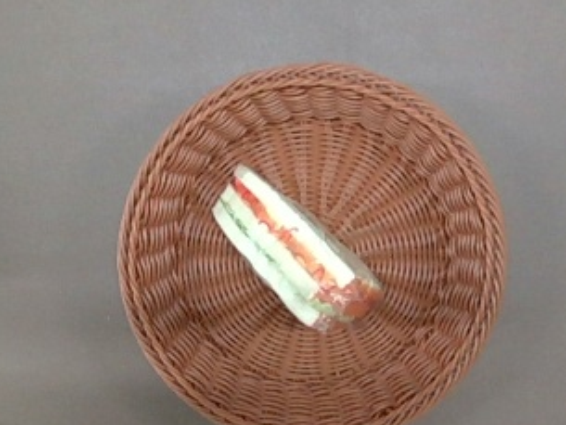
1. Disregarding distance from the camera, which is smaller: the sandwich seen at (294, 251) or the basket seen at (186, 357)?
The sandwich
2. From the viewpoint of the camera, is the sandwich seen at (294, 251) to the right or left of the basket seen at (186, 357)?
Right
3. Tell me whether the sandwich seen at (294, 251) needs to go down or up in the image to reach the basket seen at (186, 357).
Down
